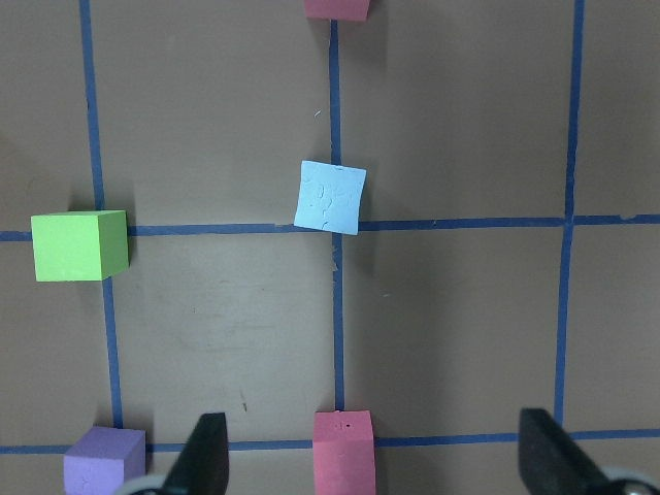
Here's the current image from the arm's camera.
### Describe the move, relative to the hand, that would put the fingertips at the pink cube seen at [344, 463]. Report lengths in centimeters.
Left 0.3 centimeters; down 18.6 centimeters; forward 28.9 centimeters

